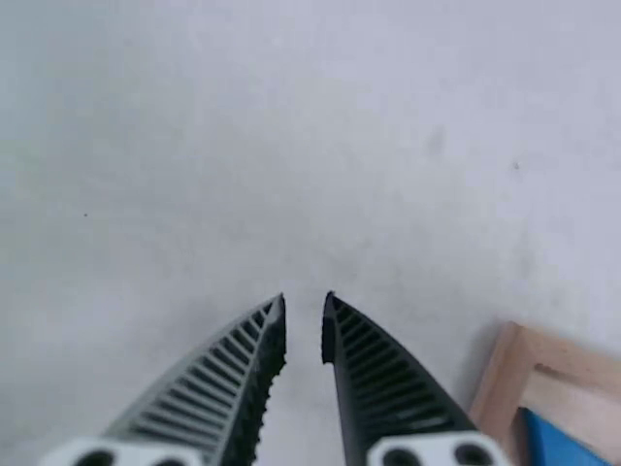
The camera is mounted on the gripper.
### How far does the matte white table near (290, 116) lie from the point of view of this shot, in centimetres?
roughly 14.4 centimetres

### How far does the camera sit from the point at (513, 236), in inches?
roughly 5.8 inches

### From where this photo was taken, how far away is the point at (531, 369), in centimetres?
roughly 14.0 centimetres

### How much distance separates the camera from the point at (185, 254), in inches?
roughly 5.7 inches

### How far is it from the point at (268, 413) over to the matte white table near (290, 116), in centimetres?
roughly 9.8 centimetres

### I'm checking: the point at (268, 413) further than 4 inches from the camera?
yes

